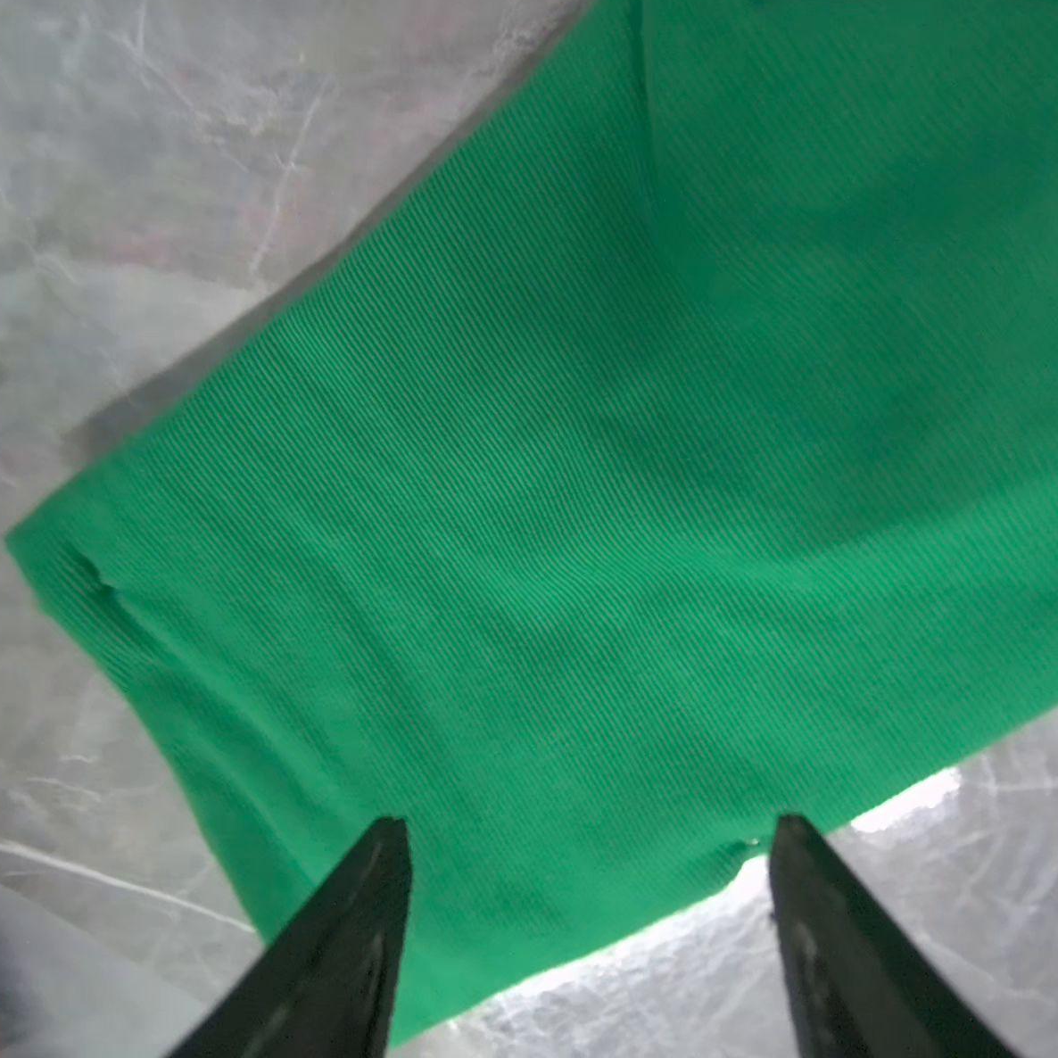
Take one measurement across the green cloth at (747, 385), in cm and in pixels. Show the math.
Real size: about 18.4 cm
Endpoints: (551, 56), (967, 754)
Size in the image = sqrt((967 - 551)^2 + (754 - 56)^2) = 813 px
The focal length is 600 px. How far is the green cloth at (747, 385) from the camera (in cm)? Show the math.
Distance = focal length * real size / size in the image = 600 * 18.4 / 813 = 13.6 cm
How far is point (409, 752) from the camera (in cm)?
16.4
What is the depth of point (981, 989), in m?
0.158
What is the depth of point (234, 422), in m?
0.162
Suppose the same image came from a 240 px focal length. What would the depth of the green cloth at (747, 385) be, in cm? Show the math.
Distance = focal length * real size / size in the image = 240 * 18.4 / 813 = 5.4 cm
